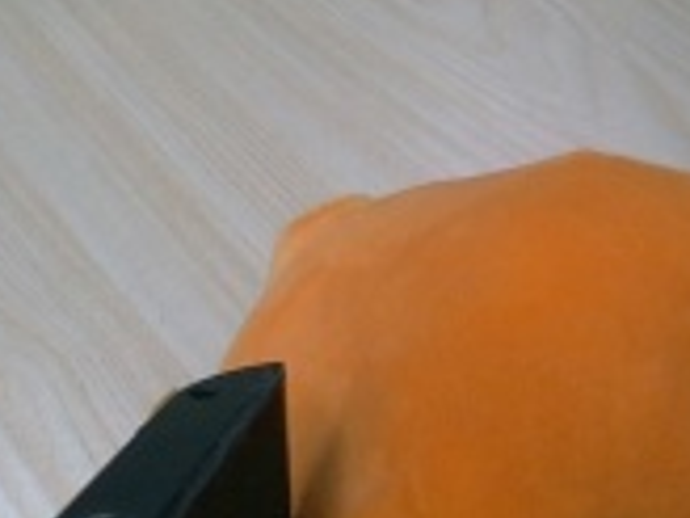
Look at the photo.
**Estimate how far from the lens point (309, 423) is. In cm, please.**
approximately 10.2 cm

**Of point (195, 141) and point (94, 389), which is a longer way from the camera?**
point (195, 141)

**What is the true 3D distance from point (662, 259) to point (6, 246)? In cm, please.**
approximately 19.6 cm

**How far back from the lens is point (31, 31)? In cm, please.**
approximately 30.7 cm

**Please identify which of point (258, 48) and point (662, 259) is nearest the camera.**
point (662, 259)

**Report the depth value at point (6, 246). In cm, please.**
approximately 25.2 cm

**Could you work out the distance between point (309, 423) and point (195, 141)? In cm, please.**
approximately 17.5 cm

